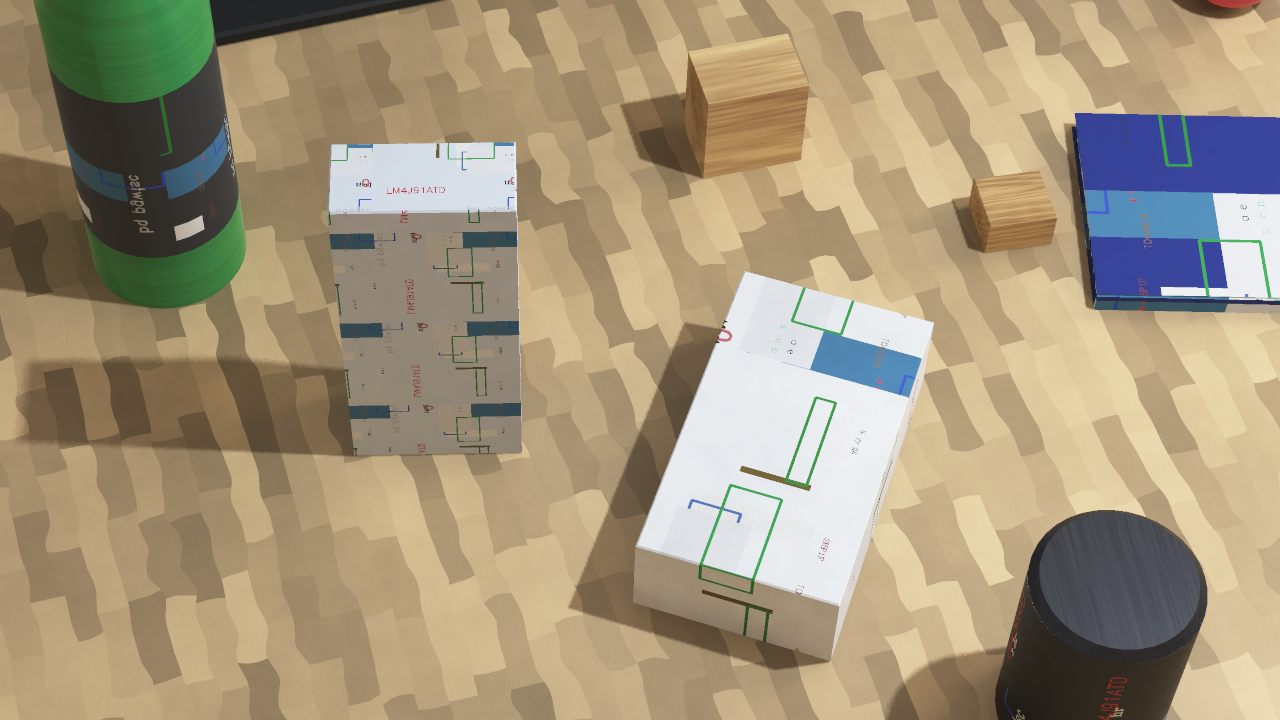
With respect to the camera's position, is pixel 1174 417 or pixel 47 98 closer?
pixel 1174 417

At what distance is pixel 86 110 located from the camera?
3.831 feet

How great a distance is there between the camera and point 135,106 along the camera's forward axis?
3.807 ft

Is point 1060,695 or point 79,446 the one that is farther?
point 79,446

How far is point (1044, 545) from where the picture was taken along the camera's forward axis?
1079 mm

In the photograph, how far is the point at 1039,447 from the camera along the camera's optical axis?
1241 millimetres

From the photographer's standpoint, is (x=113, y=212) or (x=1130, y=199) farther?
(x=1130, y=199)

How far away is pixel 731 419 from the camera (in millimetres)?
1187

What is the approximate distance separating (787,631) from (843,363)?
132 millimetres

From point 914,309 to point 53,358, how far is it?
0.421 metres

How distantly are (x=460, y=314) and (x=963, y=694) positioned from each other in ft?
0.920

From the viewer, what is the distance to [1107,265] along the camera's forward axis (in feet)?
4.246

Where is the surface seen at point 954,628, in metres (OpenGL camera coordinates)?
(0.143, -0.122, -1.181)

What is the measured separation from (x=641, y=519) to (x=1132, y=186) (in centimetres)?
31.9

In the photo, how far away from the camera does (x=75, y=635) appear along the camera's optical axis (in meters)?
1.168

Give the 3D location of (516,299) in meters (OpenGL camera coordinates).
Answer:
(-0.054, 0.026, -1.137)

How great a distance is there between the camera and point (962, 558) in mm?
1203
